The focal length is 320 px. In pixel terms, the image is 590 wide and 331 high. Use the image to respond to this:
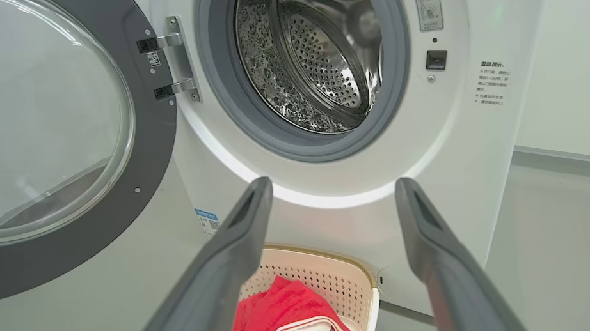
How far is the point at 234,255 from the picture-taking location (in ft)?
0.253

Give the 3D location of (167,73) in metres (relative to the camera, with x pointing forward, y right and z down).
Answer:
(0.474, -0.186, -0.137)

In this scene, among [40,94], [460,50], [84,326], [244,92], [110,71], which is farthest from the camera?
[84,326]

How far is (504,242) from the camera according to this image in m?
0.656

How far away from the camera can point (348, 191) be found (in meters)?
0.470

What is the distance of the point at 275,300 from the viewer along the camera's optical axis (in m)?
0.486

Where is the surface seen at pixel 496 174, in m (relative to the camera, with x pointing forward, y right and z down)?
(0.335, 0.225, 0.011)

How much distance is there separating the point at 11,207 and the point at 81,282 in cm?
45.8

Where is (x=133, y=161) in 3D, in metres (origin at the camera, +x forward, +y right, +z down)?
(0.456, -0.224, -0.005)

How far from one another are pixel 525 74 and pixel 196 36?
41.8 centimetres

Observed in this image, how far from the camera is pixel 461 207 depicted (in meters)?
0.376

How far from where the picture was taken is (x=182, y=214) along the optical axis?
90.8 cm

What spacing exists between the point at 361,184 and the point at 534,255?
46.0cm

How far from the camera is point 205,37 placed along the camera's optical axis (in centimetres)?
45.7

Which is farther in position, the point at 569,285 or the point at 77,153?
the point at 569,285

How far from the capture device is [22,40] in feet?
1.082

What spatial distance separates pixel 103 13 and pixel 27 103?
0.452ft

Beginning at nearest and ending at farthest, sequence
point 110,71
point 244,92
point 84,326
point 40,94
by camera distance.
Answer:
point 40,94 < point 110,71 < point 244,92 < point 84,326

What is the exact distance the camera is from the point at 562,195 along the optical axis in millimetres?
756

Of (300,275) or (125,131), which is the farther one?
(300,275)

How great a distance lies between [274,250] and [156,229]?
1.510ft

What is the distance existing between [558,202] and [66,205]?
39.56 inches

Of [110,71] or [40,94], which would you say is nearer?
[40,94]
